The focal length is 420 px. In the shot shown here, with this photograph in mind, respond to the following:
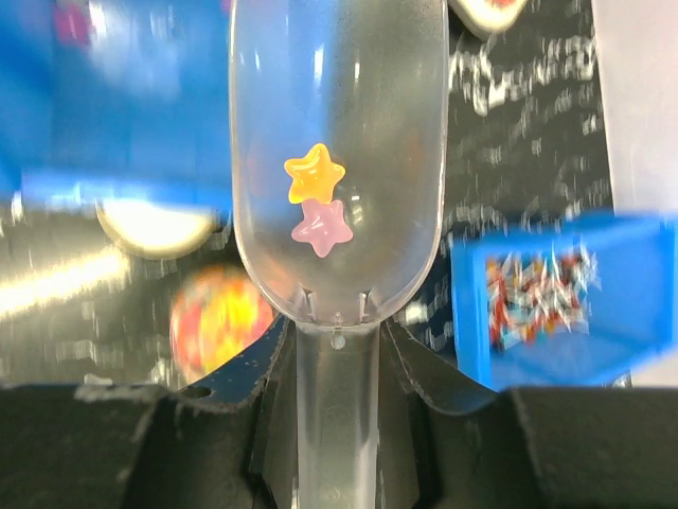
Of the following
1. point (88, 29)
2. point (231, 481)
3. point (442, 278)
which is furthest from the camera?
point (442, 278)

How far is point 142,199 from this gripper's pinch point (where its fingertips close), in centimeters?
13.9

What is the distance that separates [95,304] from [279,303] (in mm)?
248

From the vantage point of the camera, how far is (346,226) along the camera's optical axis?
0.380 ft

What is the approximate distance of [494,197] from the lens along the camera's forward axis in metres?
0.460

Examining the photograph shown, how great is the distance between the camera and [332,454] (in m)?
0.113

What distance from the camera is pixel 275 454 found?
0.276ft

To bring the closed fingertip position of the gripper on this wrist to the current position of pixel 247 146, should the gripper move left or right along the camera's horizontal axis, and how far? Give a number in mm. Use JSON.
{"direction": "left", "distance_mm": 25}

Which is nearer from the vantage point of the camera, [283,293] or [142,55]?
[283,293]

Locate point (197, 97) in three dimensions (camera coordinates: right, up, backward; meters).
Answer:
(-0.102, 0.113, -0.289)

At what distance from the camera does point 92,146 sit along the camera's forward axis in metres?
0.264

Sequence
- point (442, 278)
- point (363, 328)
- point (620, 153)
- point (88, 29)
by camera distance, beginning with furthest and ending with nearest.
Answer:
point (620, 153) > point (442, 278) > point (88, 29) > point (363, 328)

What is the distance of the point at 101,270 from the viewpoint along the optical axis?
299 mm

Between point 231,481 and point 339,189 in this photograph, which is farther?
point 339,189

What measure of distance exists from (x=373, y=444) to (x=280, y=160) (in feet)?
0.276

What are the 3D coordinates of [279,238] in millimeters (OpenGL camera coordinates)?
(-18, 6, -115)

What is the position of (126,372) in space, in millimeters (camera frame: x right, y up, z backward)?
(-165, -87, -314)

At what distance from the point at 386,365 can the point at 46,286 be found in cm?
28.7

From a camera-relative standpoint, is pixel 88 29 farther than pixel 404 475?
Yes

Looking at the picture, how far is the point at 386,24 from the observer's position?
11.0cm

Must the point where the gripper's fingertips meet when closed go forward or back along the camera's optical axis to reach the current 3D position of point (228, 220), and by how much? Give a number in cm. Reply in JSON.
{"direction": "forward", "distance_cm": 18.5}

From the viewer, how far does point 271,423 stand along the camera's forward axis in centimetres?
7.9

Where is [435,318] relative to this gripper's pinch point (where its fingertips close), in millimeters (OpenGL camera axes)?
(100, -44, -291)

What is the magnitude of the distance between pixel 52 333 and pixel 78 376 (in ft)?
0.122

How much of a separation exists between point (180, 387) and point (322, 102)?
292 mm

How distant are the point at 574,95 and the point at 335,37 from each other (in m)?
0.503

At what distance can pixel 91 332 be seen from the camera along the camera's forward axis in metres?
0.300
